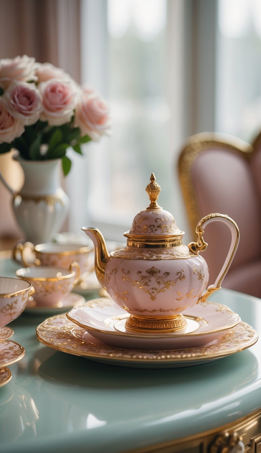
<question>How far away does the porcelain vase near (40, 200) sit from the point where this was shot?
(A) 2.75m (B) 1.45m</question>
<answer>(B)</answer>
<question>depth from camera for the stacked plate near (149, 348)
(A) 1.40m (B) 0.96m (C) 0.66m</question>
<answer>(B)</answer>
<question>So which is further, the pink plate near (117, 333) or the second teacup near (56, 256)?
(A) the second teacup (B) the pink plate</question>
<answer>(A)</answer>
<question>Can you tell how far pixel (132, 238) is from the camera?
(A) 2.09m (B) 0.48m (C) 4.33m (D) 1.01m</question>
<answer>(D)</answer>
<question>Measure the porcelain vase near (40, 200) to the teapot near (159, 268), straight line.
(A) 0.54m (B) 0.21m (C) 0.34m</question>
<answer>(A)</answer>
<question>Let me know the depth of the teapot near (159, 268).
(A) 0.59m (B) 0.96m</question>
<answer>(B)</answer>
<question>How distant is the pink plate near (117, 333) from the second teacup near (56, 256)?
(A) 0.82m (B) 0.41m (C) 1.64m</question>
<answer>(B)</answer>
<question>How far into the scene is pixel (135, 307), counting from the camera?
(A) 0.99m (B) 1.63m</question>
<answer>(A)</answer>
